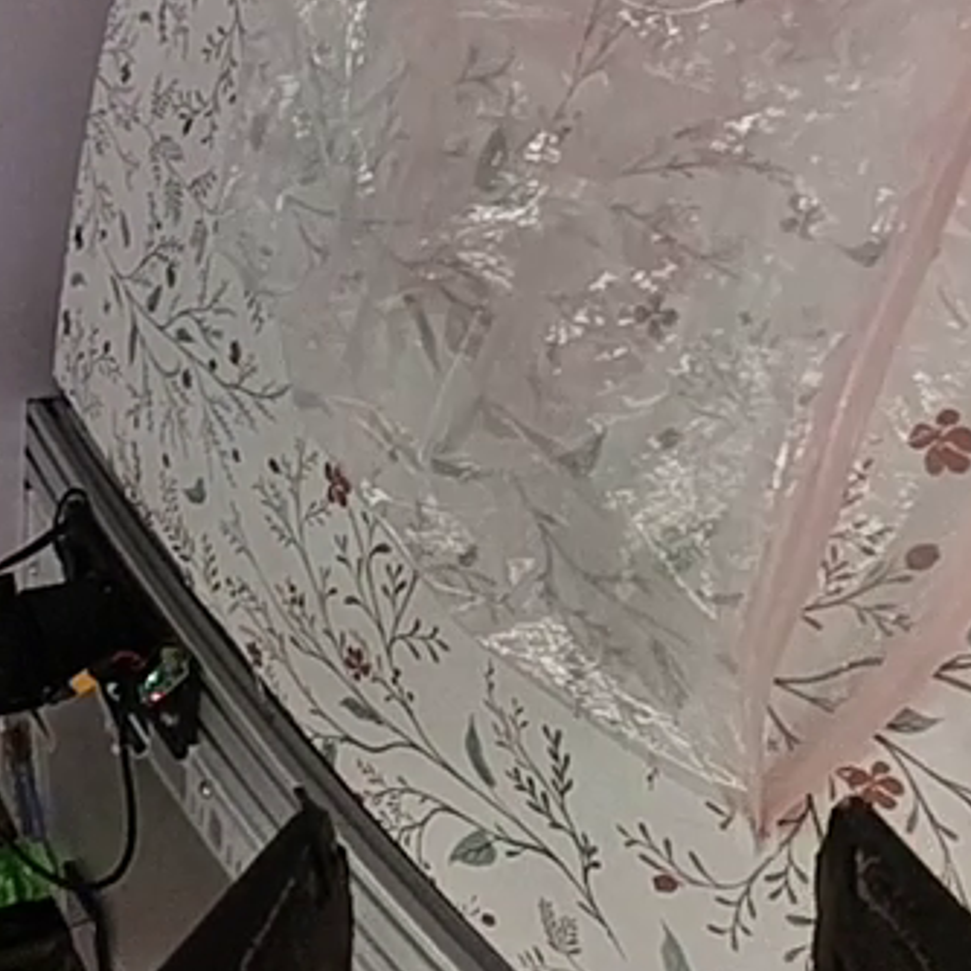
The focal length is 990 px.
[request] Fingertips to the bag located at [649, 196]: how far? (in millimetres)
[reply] About 214 millimetres
